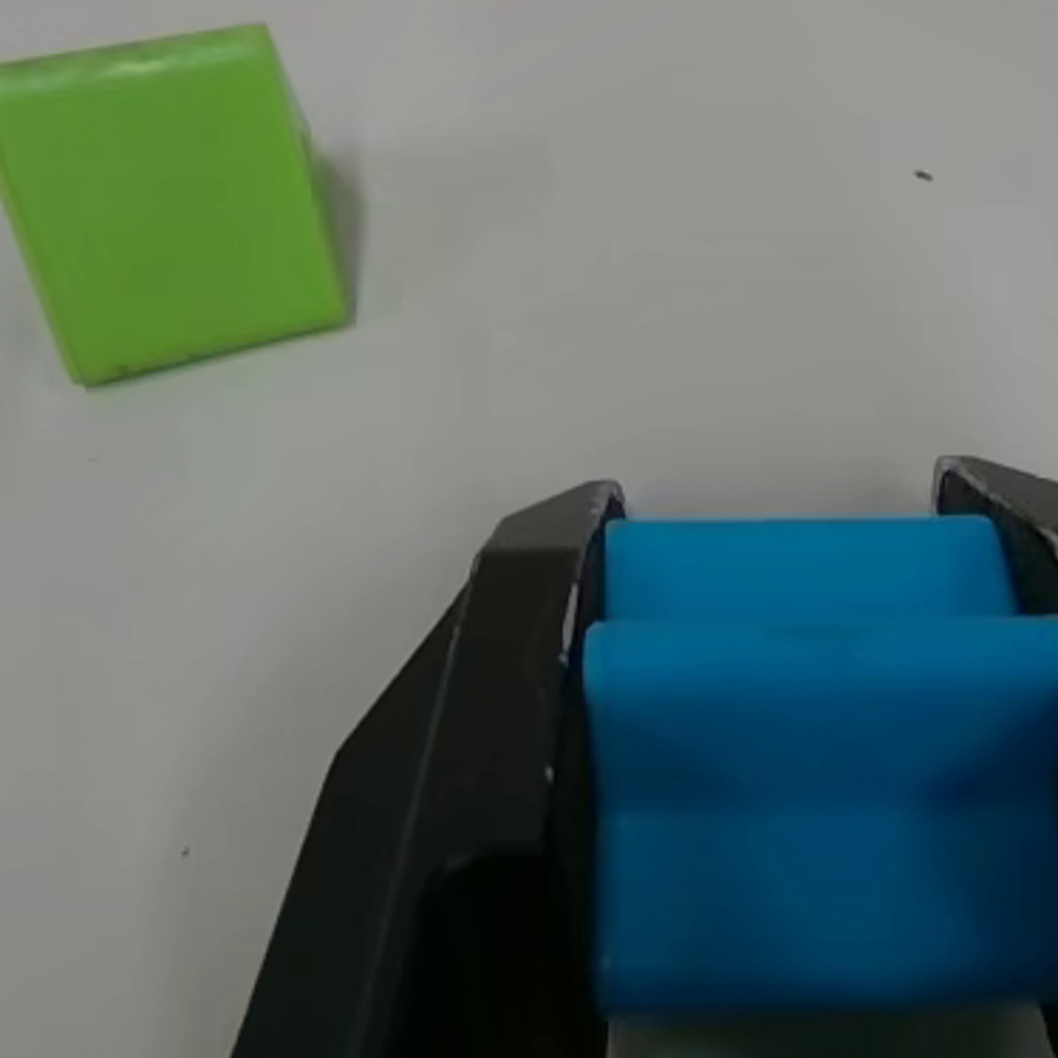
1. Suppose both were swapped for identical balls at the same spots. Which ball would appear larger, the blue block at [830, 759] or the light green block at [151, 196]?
the blue block
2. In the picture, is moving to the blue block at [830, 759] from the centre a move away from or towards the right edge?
towards
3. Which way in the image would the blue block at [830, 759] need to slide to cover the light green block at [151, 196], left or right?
left
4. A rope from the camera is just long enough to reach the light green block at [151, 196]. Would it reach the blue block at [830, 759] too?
yes
